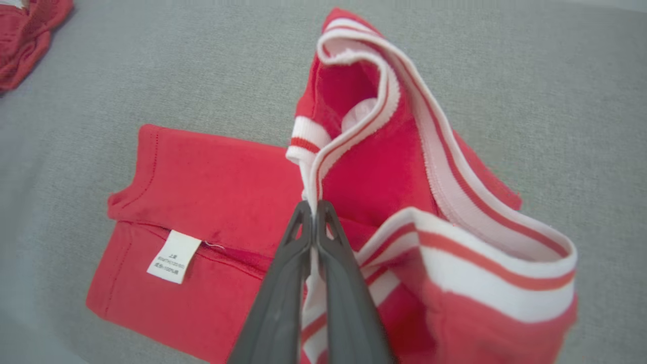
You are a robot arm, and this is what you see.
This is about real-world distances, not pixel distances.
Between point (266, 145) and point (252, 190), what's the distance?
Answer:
Approximately 0.036 m
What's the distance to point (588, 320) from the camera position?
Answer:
Approximately 0.147 m
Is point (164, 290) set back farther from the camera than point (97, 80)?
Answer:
No
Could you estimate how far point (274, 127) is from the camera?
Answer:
Approximately 0.210 m
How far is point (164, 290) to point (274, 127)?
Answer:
Approximately 0.147 m
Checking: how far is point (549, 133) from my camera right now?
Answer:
Approximately 0.190 m
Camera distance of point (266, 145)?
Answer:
Approximately 0.194 m
